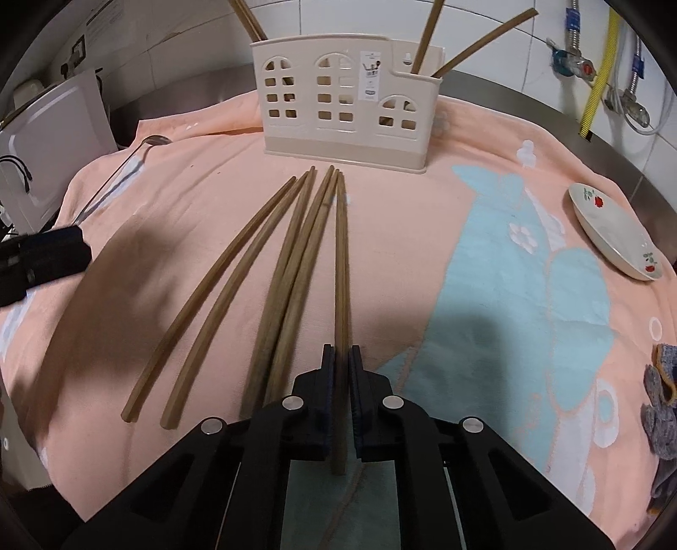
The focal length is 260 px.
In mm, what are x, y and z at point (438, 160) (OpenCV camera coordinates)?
(124, -156, 274)

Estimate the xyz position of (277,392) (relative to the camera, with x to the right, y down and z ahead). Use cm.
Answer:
(-2.9, 5.0, 11.5)

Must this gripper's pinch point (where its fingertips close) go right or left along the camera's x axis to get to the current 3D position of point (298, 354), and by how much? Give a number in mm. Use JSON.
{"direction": "left", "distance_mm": 22}

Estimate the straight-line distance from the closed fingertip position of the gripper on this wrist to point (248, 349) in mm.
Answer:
49

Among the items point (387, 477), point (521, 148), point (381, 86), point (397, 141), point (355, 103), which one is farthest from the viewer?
point (521, 148)

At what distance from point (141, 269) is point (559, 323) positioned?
32.2cm

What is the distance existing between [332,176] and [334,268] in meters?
0.12

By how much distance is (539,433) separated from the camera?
9.5cm

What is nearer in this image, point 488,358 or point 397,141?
point 488,358

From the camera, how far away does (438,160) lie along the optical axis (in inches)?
10.79

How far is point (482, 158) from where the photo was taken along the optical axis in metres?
0.29

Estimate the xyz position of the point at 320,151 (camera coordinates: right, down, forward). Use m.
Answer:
(-0.019, -0.148, 0.256)

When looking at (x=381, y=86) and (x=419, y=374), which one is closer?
(x=419, y=374)

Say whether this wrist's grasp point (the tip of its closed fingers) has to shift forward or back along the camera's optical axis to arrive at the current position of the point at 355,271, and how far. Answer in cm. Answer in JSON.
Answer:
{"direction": "forward", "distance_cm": 3.5}

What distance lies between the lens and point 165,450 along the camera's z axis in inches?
3.63

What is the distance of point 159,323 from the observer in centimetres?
13.8

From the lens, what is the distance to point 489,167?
0.910ft

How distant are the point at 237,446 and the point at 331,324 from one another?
0.283ft

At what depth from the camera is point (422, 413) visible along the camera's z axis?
2.85 inches

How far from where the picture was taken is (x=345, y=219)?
0.634 feet

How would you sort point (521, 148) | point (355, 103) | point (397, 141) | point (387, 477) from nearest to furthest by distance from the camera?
point (387, 477)
point (355, 103)
point (397, 141)
point (521, 148)

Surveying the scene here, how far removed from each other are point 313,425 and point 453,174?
28.7cm

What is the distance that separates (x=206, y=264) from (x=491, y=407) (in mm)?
200

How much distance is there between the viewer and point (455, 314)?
0.14 m

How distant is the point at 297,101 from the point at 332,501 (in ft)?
1.03

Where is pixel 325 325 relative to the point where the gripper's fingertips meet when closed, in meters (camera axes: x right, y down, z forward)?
(-0.008, -0.016, 0.012)

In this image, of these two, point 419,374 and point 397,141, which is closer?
point 419,374
